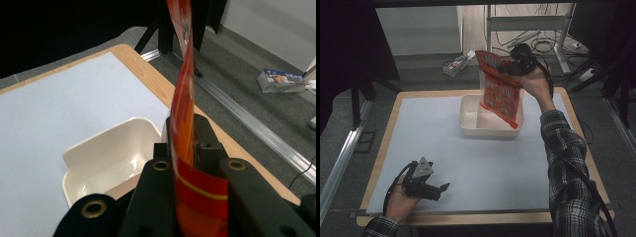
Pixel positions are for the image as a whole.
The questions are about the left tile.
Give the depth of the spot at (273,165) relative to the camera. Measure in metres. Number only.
1.05
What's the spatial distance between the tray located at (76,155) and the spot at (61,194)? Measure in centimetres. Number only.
9
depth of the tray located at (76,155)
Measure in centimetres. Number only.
29
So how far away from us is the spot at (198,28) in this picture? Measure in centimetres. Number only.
125
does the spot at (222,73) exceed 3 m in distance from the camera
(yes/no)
No
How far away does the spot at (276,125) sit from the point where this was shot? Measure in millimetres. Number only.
1197
